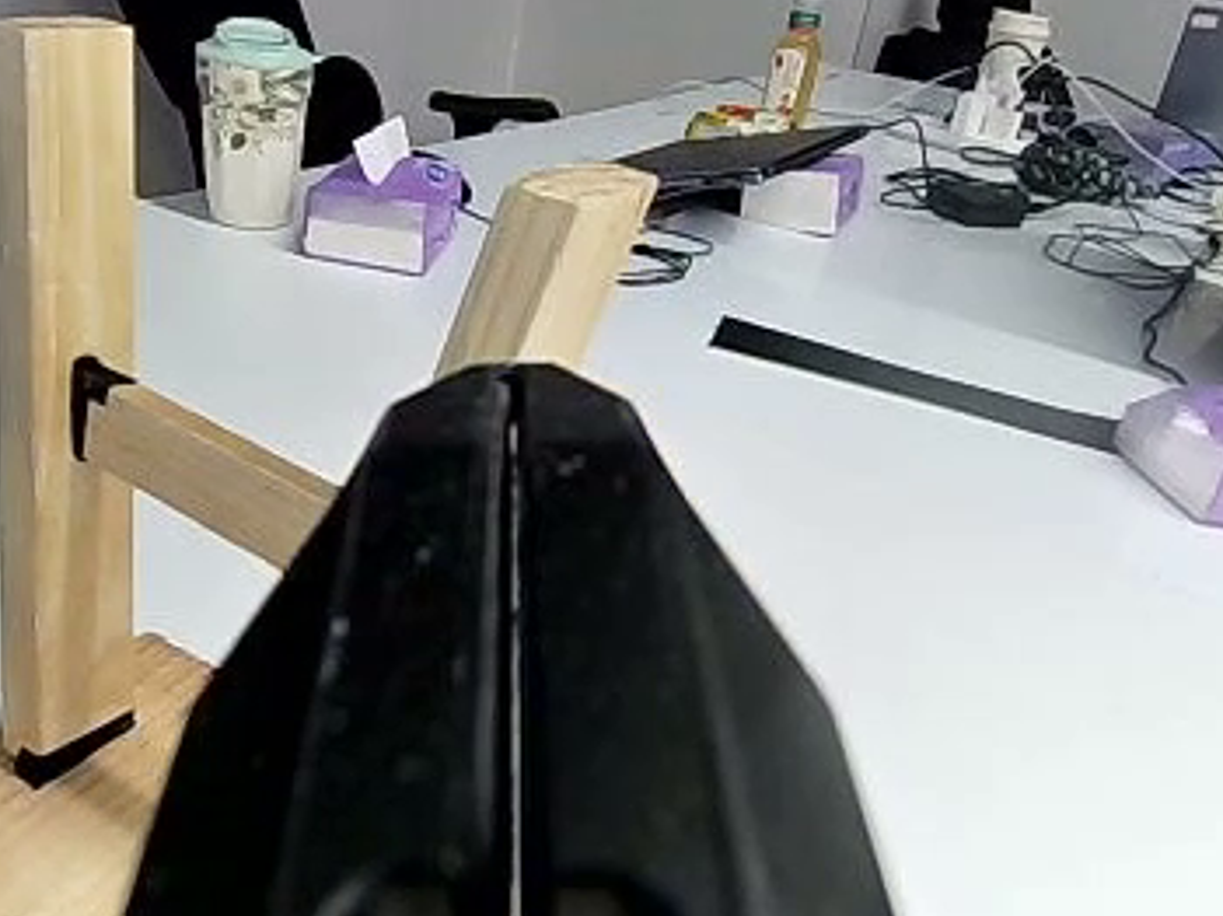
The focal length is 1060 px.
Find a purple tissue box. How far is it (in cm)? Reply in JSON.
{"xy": [400, 222], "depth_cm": 75.0}
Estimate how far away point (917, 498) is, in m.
0.556
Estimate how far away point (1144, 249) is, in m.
1.038
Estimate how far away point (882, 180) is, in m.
1.182
